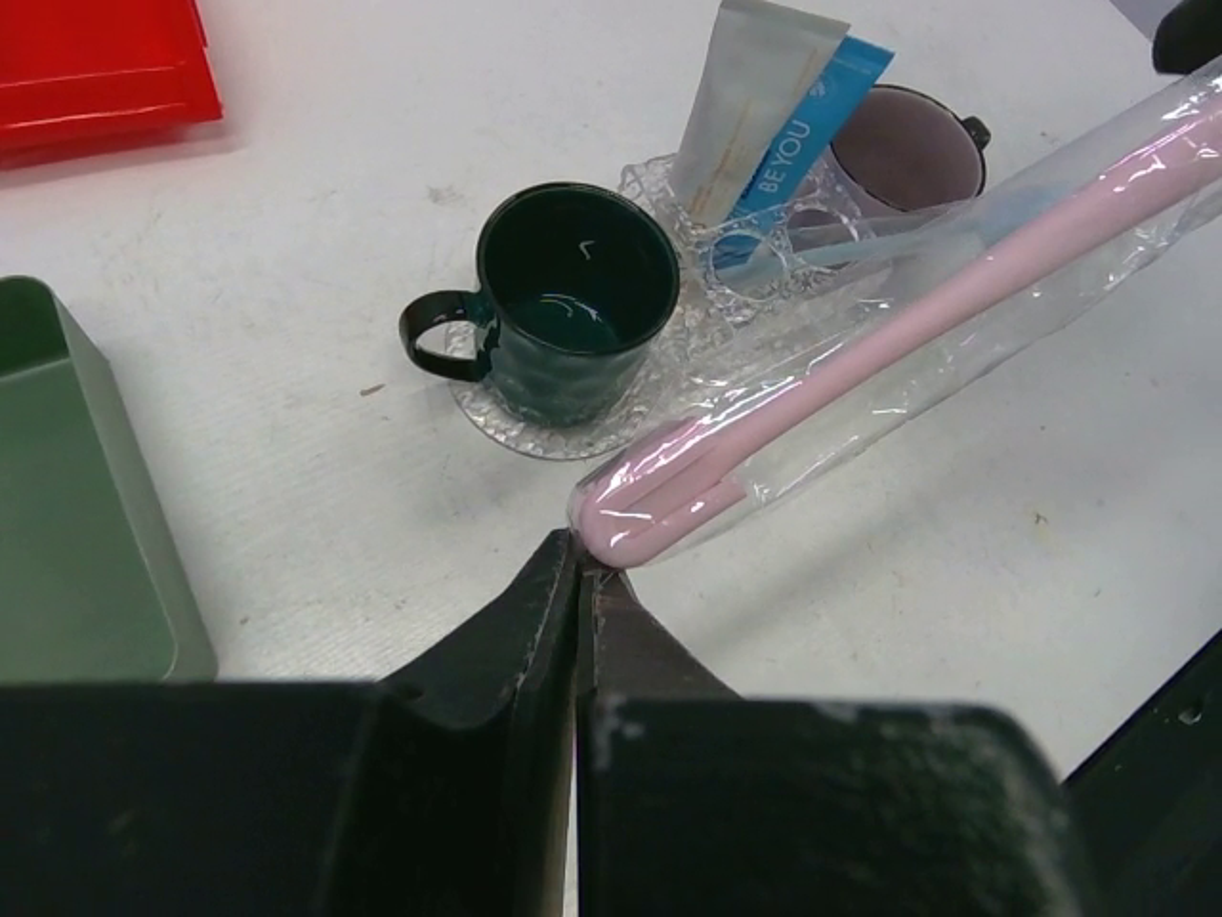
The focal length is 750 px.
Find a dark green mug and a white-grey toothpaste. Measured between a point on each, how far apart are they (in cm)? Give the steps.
Dark green mug: at (573, 287), depth ≈ 38.8 cm
White-grey toothpaste: at (757, 86), depth ≈ 29.6 cm
Difference across the image ≈ 9.6 cm
Depth difference = 38.8 - 29.6 = 9.2 cm
Total distance = √(difference across the image² + depth difference²) = √(9.6² + 9.2²) = 13.3 cm
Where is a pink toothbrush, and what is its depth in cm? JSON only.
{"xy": [902, 321], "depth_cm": 12.7}
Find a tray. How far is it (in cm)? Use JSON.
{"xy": [501, 428], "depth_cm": 38.0}
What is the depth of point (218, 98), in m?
0.422
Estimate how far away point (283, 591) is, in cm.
33.3
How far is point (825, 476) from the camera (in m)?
0.410
